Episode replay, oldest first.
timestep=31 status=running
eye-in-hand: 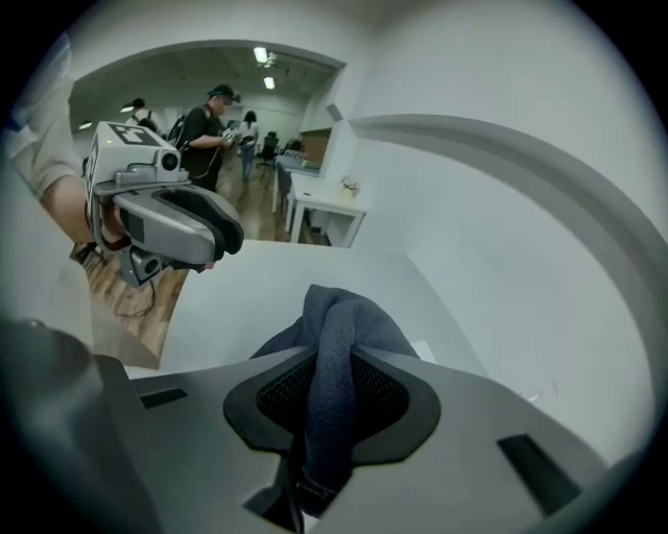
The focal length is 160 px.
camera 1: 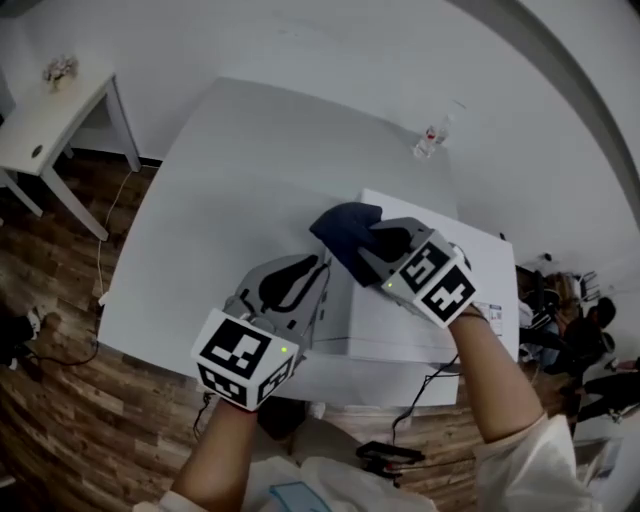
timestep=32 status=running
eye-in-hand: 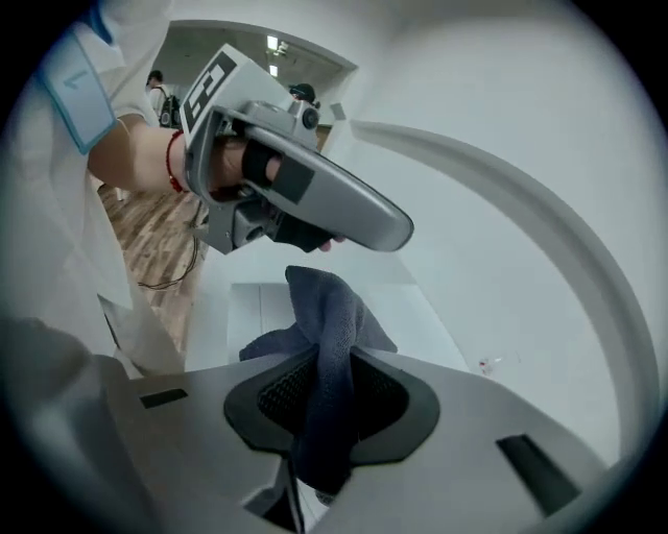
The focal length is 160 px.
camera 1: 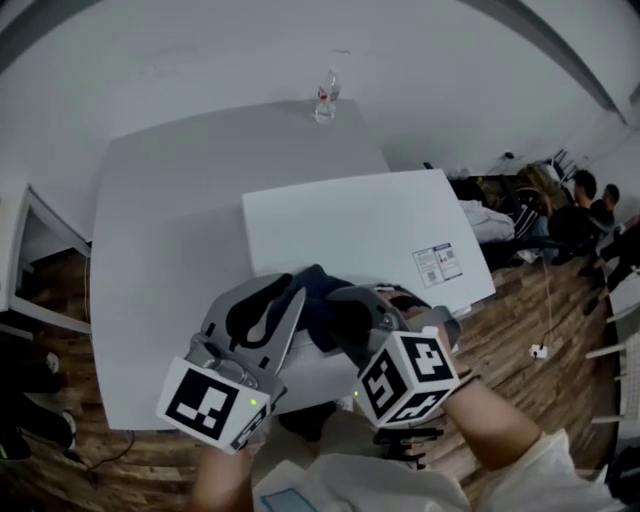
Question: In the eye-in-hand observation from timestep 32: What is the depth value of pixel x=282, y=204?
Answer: 7.4 centimetres

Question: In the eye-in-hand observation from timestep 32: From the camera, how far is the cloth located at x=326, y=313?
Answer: 11.6 centimetres

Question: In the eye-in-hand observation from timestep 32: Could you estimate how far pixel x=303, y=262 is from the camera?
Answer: 57.1 centimetres

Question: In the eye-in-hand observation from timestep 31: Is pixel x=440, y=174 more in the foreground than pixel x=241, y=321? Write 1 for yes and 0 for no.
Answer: 0

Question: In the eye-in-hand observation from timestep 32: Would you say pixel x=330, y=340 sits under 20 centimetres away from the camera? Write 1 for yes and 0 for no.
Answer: 1

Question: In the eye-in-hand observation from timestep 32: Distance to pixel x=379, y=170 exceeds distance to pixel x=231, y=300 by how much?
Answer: 83.5 centimetres

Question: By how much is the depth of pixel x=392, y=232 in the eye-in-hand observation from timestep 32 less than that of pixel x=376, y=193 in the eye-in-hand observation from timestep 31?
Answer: 109.0 centimetres

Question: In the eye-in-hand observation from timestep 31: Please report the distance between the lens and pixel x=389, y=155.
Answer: 99.3 centimetres

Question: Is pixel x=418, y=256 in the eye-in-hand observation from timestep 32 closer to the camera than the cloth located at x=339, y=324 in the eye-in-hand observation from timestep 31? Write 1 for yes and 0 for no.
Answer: 0

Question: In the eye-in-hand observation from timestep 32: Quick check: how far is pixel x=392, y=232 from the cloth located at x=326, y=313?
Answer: 7.6 centimetres

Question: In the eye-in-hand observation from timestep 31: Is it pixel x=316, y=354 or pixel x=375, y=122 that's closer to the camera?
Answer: pixel x=316, y=354

